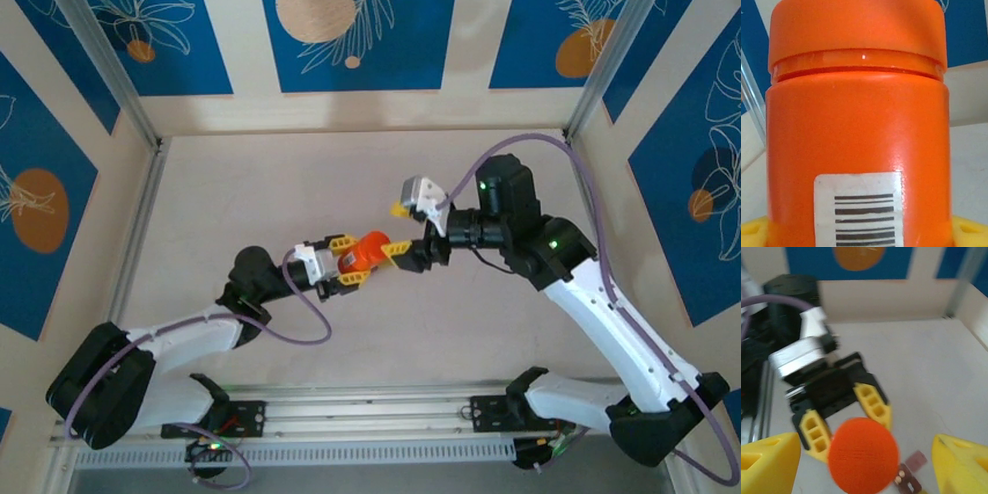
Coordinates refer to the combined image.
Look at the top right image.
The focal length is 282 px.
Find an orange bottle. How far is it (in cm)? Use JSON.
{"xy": [856, 133], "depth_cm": 5.8}
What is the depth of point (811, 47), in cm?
6.0
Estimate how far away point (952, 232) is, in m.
0.07
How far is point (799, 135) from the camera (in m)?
0.06
